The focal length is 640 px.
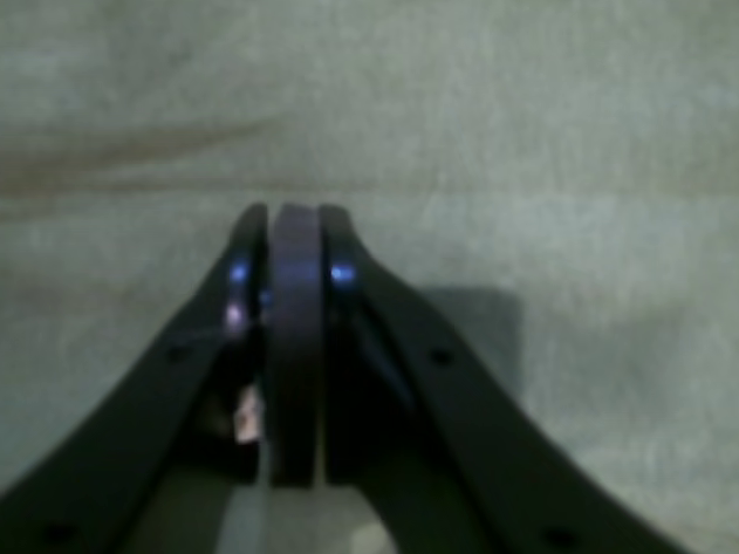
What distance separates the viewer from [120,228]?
0.446 feet

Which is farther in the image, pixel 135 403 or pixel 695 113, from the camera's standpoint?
pixel 695 113

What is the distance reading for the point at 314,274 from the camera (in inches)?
3.61

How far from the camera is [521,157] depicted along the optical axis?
132 mm

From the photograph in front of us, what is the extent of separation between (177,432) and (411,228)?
7.8 centimetres

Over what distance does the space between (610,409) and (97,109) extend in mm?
125

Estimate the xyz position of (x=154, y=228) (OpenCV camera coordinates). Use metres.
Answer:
(-0.047, -0.010, 0.136)

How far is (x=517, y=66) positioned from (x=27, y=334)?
120 mm

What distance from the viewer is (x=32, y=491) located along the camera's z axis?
5.8cm

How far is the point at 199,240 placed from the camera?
0.136 metres

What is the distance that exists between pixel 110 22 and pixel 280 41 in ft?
0.116

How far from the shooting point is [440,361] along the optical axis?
0.272 feet

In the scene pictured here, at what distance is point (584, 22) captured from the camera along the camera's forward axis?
12.7cm

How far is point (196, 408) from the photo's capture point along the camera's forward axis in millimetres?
73

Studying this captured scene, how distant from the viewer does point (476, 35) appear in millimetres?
128

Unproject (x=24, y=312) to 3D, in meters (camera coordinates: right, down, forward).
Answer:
(-0.079, 0.008, 0.140)

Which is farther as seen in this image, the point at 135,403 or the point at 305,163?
the point at 305,163

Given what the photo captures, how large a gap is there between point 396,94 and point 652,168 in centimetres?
5.2

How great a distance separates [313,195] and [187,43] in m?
0.040

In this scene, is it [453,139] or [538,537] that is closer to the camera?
[538,537]

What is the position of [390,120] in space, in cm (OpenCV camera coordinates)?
(0.4, -3.1, 13.1)
